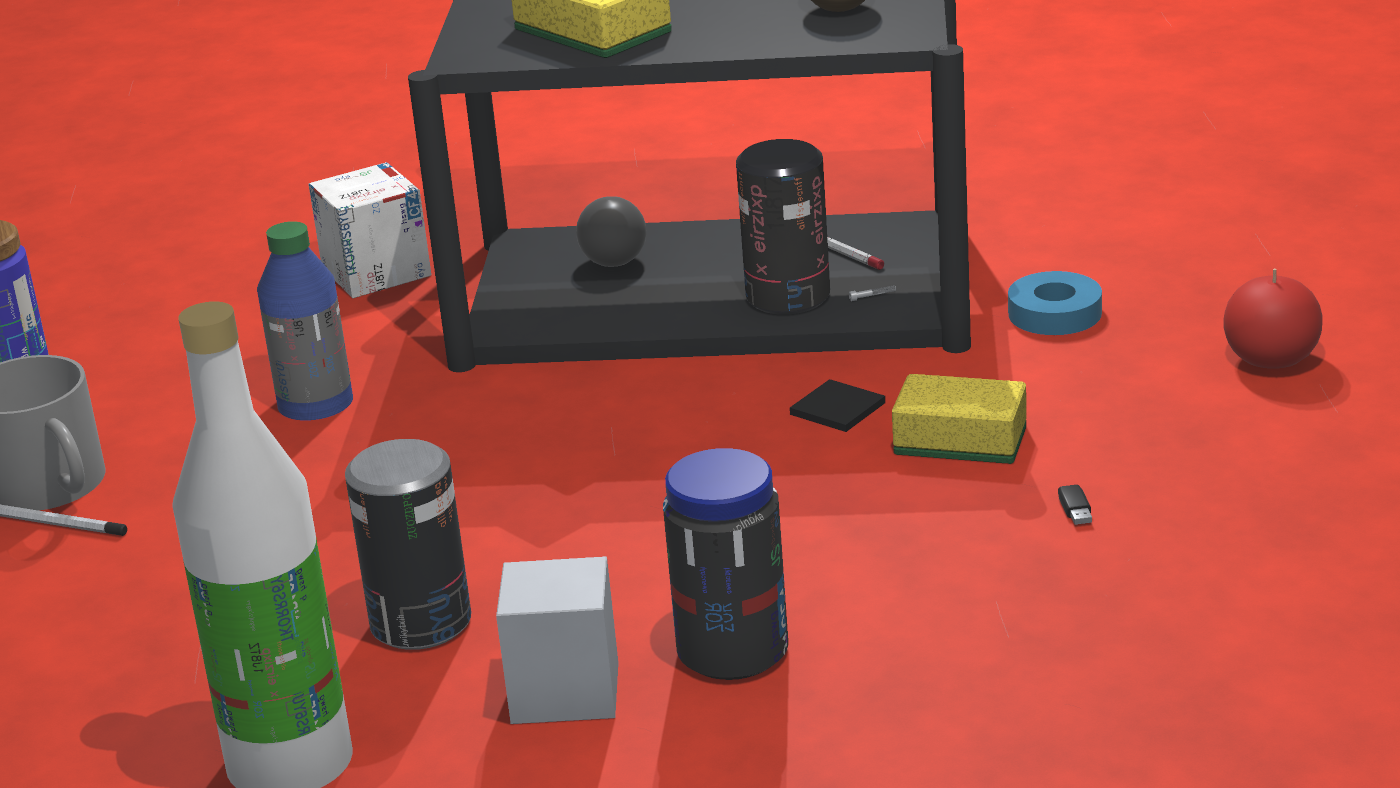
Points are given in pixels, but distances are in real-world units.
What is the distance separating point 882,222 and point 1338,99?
0.481 m

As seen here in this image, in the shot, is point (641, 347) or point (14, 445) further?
point (641, 347)

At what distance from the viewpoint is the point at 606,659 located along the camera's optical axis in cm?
152.5

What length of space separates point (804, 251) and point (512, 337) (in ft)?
0.771

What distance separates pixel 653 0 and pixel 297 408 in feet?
1.319

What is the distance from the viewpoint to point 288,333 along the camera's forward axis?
1.872m

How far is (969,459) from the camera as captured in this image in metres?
1.782

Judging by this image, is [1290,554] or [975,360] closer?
[1290,554]

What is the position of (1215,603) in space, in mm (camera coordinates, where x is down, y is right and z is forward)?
(132, 325, 1606)

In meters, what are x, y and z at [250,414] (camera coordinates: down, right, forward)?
(0.011, -0.250, 1.416)

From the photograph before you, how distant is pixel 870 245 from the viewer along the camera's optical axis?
81.24 inches

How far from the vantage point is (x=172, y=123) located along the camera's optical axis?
8.042ft

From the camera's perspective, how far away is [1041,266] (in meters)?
2.042

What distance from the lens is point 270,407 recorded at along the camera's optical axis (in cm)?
192.9

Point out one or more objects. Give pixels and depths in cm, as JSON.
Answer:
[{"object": "mug", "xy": [48, 434], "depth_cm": 179.6}, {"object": "bottle", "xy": [255, 578], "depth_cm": 142.9}]

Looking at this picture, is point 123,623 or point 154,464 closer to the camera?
point 123,623

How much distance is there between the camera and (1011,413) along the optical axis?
5.784 feet

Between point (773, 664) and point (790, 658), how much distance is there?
0.019m
